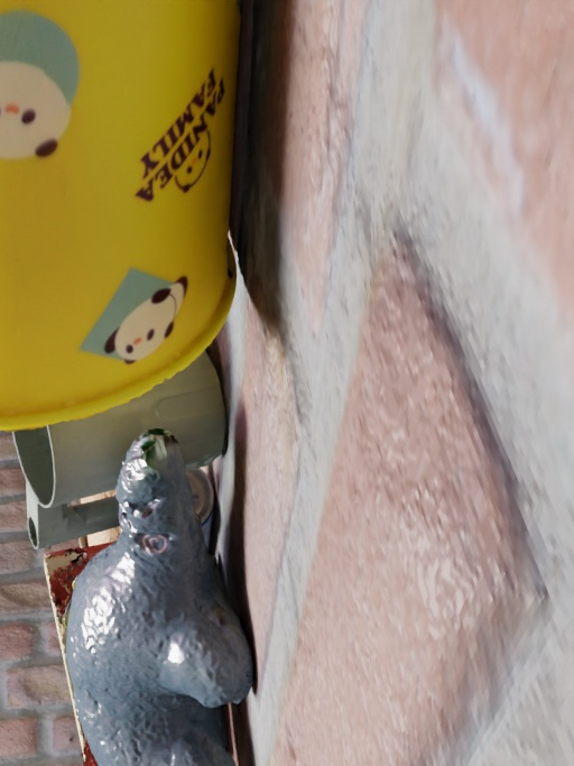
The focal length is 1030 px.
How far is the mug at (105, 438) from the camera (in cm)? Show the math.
Endpoints: (25, 497), (226, 412)
Actual size: about 12.6 cm
Size in pixels = sqrt((226 - 25)^2 + (497 - 412)^2) = 218 px
Depth = focal length * actual size / size in pixels = 1030 * 12.6 / 218 = 59.5 cm
